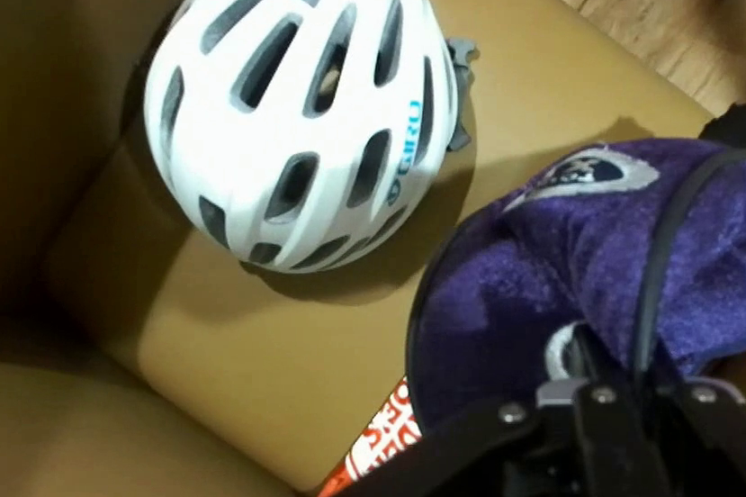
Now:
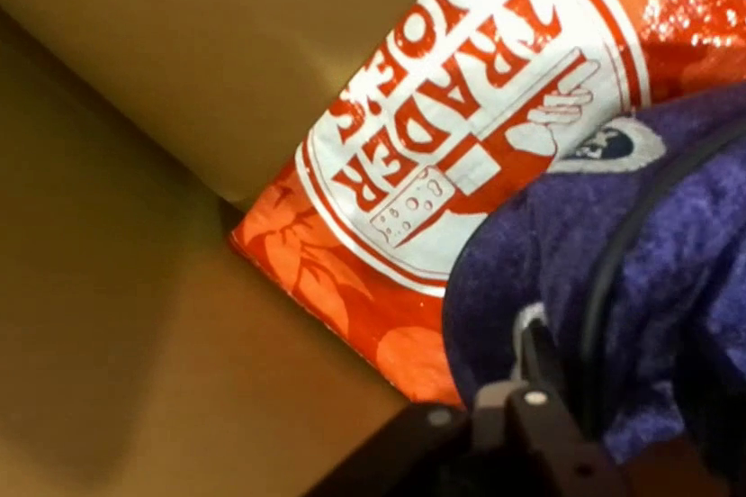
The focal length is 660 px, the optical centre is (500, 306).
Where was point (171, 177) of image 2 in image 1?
[279, 488]
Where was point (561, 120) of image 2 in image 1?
hidden
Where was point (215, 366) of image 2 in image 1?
out of view
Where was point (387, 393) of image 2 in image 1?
out of view
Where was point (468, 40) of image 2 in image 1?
hidden
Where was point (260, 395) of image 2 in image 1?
out of view
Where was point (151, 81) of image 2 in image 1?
[272, 438]
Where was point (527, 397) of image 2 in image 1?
on the gripper
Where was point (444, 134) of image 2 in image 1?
hidden
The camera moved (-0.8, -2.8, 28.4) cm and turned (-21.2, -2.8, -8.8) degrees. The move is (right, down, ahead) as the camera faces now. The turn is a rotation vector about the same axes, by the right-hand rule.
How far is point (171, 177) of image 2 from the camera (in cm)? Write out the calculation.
In image 1: (279, 488)
Lens distortion: small
Corrected for the turn = (279, 488) rotated by (21.2, 2.8, 8.8) degrees = (313, 207)
Disparity in x = 313 - 171 = 142 px
Pixels from centre = 313 - 500 = -187 px
Depth = (focal length * move right - pixels from centre * move ahead) / disparity = (660 * (-0.8) - (-187) * 28.4) / 142 = (-528 - (-5310.8)) / 142 = 4782.8 / 142 = 33.7 cm
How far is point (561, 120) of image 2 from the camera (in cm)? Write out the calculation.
In image 1: hidden, so can't triangulate
Depth by eye ~ 27.2 cm
